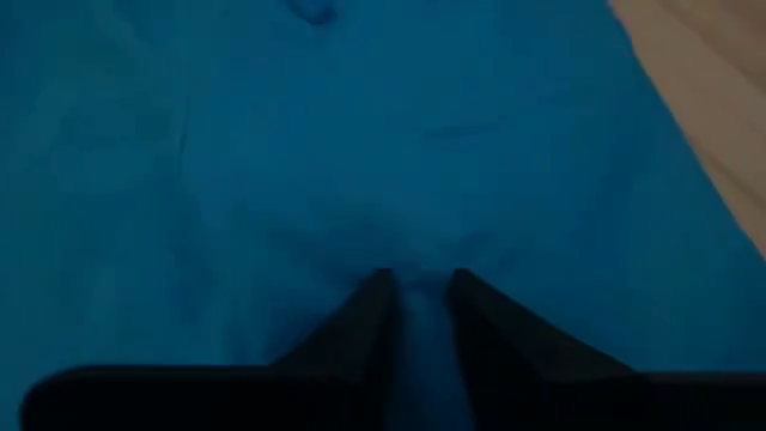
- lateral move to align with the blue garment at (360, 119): Left by 19 mm.
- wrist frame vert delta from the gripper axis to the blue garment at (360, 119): Up by 41 mm.
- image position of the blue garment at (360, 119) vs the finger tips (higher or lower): Higher.
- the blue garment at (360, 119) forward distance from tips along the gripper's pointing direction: 40 mm.
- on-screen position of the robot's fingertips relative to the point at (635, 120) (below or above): Below.
